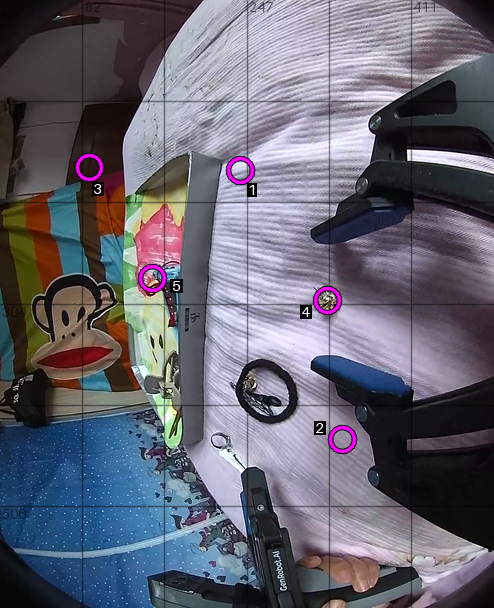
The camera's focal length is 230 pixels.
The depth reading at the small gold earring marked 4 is 0.130 metres.
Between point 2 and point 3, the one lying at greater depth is point 3.
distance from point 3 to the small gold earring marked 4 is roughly 1.689 metres
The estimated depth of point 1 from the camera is 0.159 metres.
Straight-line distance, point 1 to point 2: 0.200 metres.
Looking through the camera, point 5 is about 0.355 metres away.
